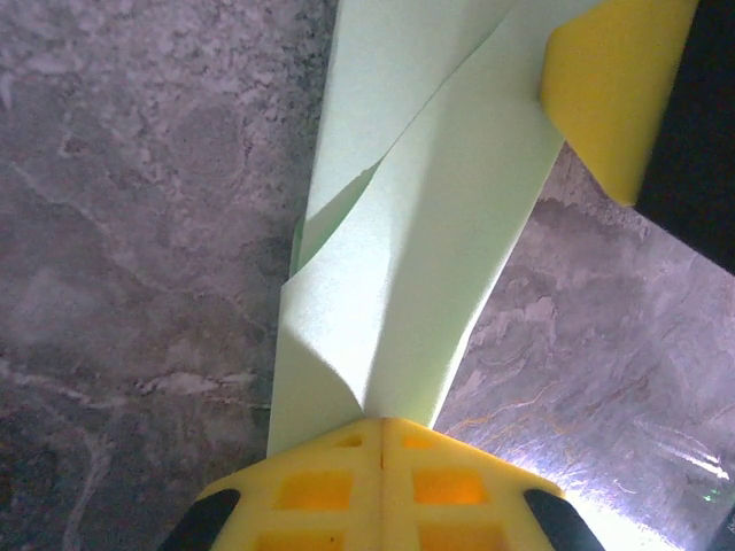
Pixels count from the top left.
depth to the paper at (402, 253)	9 cm
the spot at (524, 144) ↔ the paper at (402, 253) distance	4 cm
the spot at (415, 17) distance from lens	8 cm
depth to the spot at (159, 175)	6 cm
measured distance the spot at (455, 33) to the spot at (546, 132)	3 cm
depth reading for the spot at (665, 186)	7 cm
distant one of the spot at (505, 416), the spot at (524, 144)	the spot at (505, 416)
